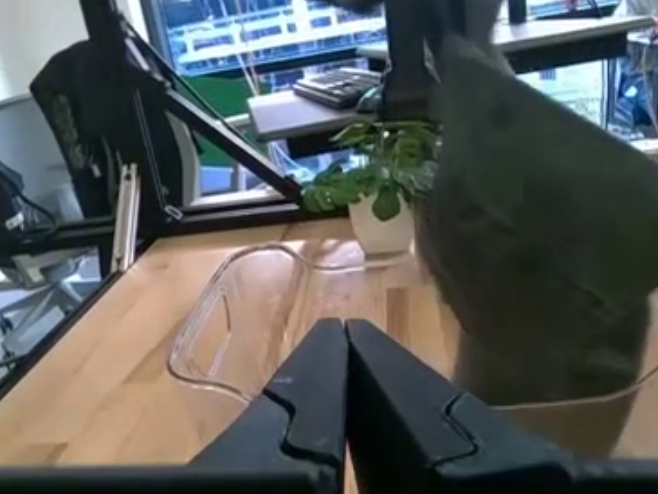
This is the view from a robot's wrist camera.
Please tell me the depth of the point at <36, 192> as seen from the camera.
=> Close to 2.433 meters.
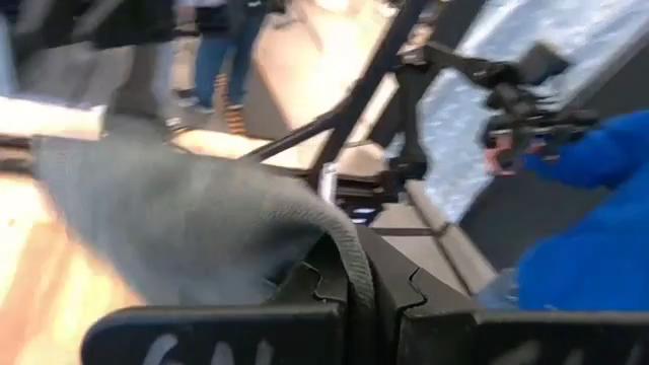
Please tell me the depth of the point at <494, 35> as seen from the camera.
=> Close to 2.086 meters.
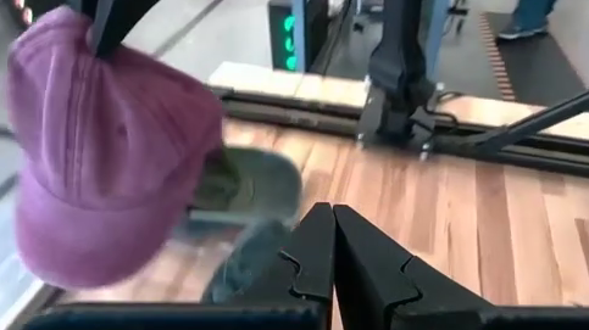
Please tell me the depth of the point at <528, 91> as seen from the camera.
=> Close to 2.243 meters.
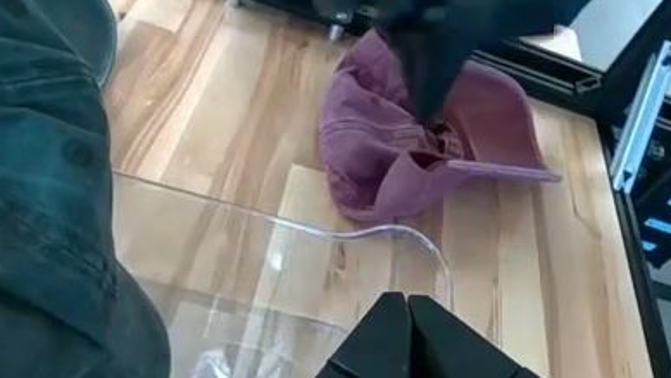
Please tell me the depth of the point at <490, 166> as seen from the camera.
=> Close to 0.454 meters.
